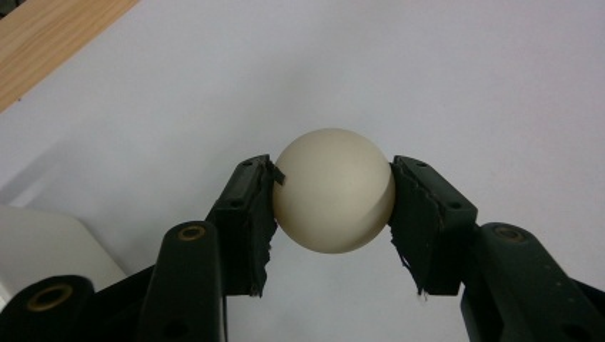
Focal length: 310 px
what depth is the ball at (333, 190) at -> 9.1 cm
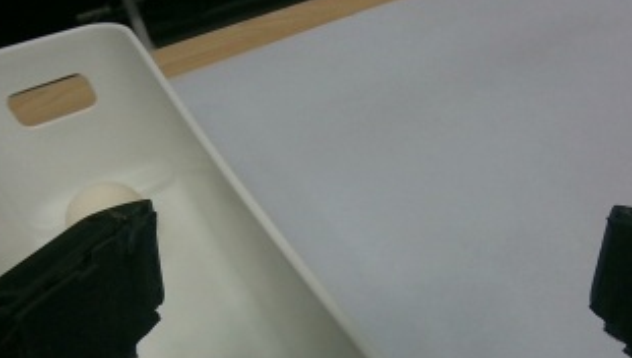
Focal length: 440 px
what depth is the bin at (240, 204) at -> 14.8 cm
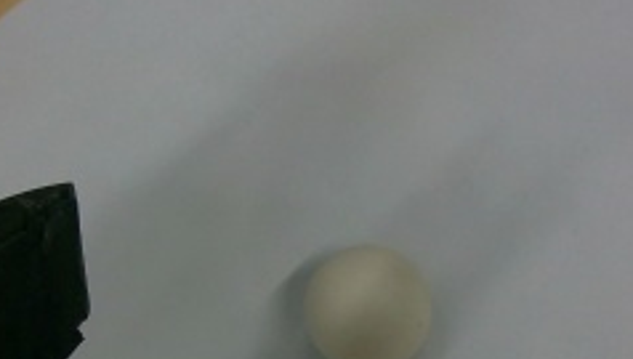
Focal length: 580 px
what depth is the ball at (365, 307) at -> 16.8 cm
